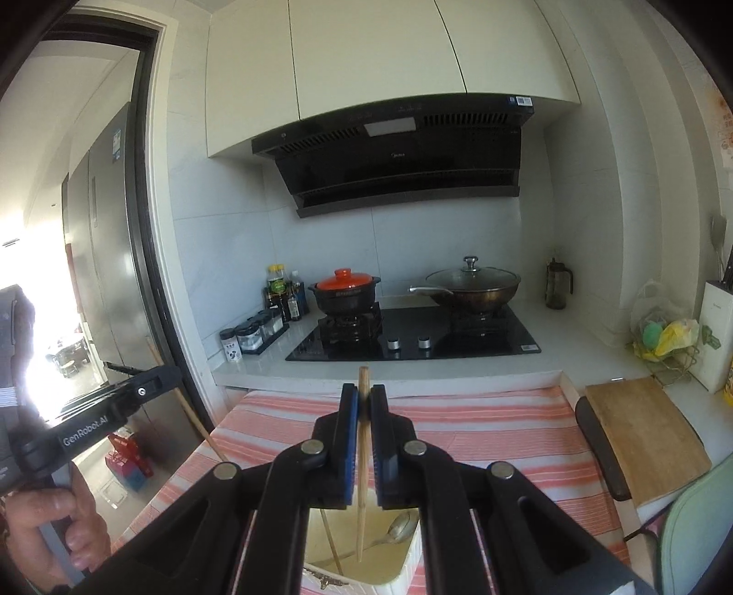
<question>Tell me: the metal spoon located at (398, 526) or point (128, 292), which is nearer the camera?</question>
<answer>metal spoon located at (398, 526)</answer>
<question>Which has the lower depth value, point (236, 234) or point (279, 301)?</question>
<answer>point (236, 234)</answer>
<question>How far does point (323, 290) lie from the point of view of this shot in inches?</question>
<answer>35.5</answer>
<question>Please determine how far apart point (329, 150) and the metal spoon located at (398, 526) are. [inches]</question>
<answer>40.6</answer>
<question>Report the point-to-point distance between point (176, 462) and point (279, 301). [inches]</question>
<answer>41.4</answer>
